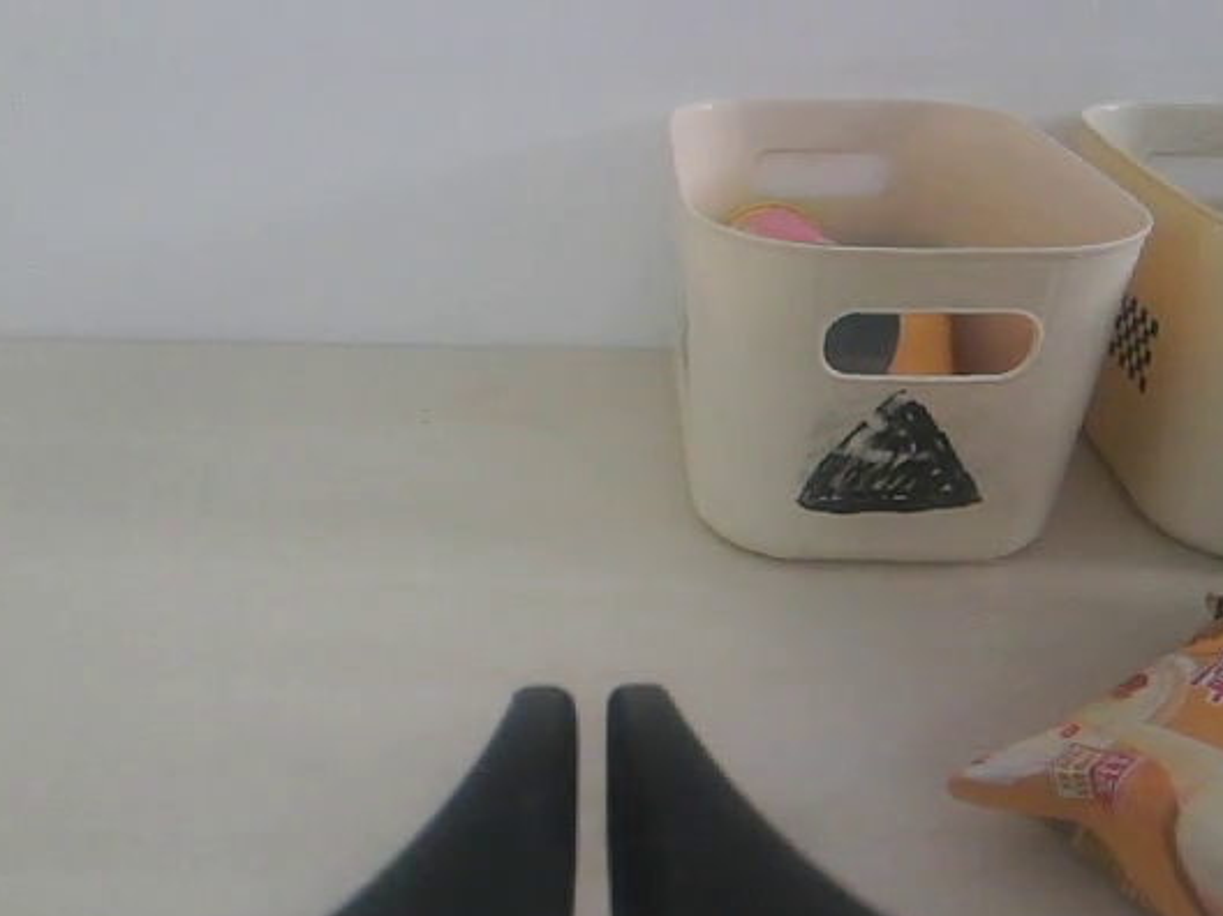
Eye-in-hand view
The triangle bin measures 16.4 cm across.
The Euclidean distance from the orange packet at pixel [1201, 810] to the triangle bin at pixel [754, 417] measures 21.0 cm.
Out of the triangle bin and the orange packet, closest to the camera is the orange packet.
